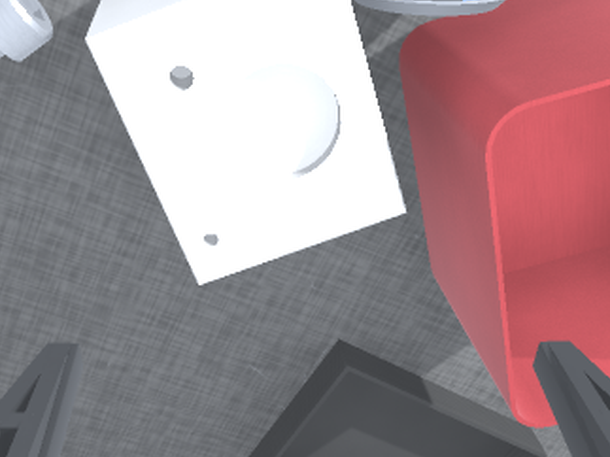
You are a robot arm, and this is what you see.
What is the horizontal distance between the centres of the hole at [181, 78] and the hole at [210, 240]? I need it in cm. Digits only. 5.1
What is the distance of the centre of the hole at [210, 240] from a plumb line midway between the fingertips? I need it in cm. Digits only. 3.0
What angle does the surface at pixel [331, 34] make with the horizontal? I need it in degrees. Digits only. 0
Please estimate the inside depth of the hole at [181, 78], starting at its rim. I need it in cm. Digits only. 1.2
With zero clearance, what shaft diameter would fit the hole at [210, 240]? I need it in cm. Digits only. 0.5
